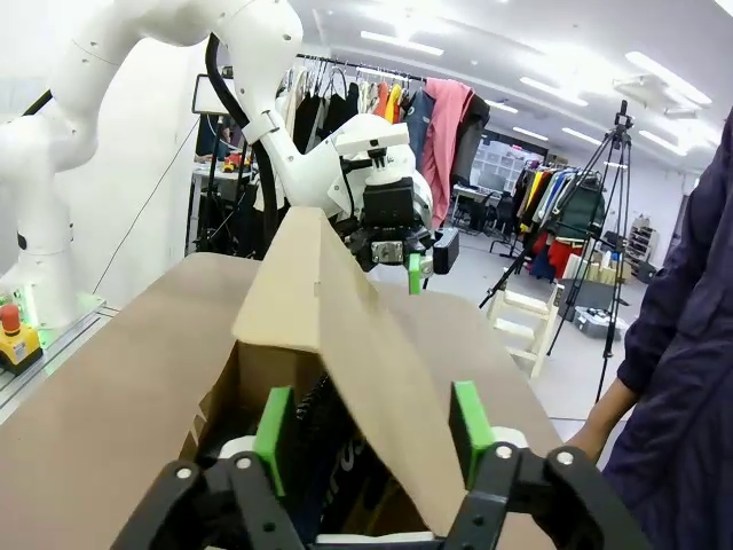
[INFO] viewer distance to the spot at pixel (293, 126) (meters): 1.7
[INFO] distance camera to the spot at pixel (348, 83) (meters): 1.7
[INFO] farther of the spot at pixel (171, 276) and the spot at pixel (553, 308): spot at pixel (553, 308)
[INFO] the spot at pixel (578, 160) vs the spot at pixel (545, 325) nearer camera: spot at pixel (545, 325)
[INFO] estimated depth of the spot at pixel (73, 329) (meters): 0.7
